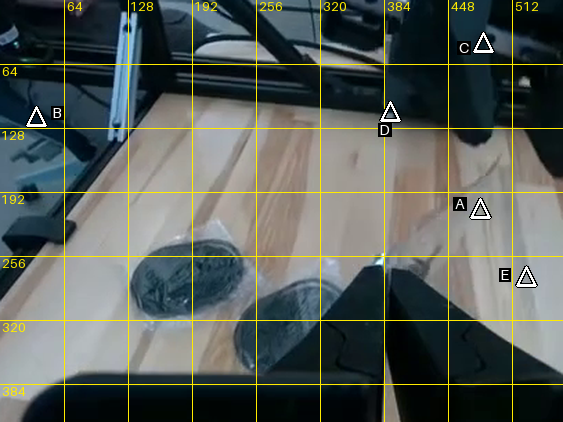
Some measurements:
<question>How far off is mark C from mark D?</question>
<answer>Roughly 38.0 centimetres.</answer>
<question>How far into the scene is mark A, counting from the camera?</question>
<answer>Roughly 44.5 centimetres.</answer>
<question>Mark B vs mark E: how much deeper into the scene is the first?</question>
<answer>Roughly 80.4 centimetres.</answer>
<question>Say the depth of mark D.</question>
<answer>Roughly 54.6 centimetres.</answer>
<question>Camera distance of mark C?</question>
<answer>Roughly 17.4 centimetres.</answer>
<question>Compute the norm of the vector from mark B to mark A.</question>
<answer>Roughly 111.6 centimetres.</answer>
